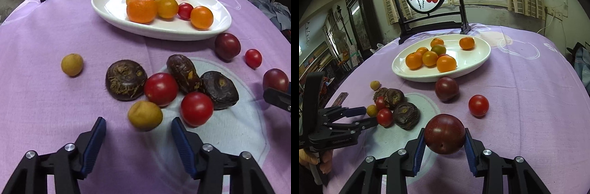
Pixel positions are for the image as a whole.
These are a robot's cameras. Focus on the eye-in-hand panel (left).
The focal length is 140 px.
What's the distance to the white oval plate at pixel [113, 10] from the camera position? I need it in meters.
Around 0.221 meters
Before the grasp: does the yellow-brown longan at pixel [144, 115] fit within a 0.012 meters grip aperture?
No
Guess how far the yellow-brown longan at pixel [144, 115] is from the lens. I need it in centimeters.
Around 10.7 centimeters
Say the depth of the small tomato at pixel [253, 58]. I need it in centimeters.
Around 15.9 centimeters
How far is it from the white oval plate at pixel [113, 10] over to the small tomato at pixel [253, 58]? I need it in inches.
Around 9.7 inches
